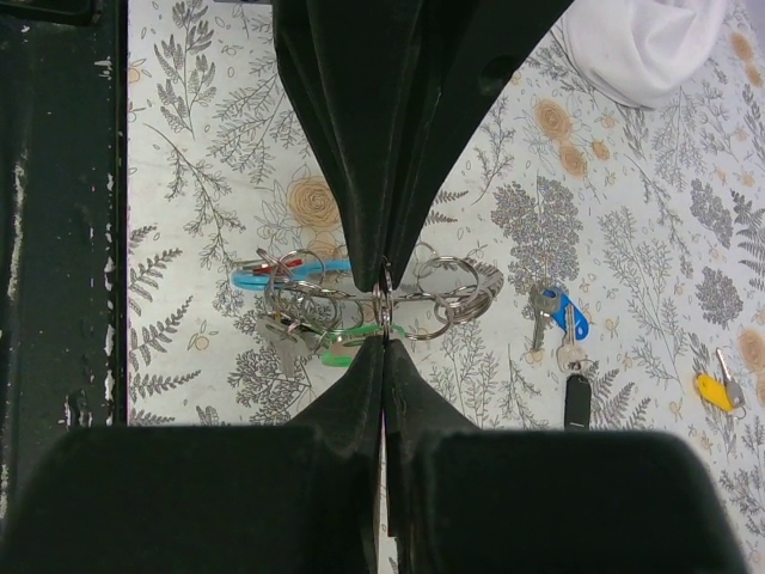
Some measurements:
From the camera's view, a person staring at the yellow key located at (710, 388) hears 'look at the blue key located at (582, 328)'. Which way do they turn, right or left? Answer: Left
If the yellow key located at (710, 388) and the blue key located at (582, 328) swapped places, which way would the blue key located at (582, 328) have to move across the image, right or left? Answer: Right
